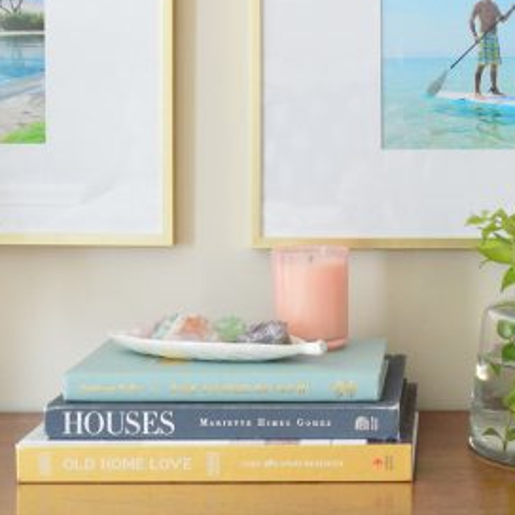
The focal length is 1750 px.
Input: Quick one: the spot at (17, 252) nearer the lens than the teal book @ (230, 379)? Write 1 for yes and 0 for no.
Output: 0
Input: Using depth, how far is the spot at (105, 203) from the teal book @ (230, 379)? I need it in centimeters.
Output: 27.6 centimeters
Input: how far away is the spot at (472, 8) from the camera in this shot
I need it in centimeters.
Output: 154.7 centimeters
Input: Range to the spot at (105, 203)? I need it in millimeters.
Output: 1550 millimeters
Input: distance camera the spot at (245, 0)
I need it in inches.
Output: 61.2 inches
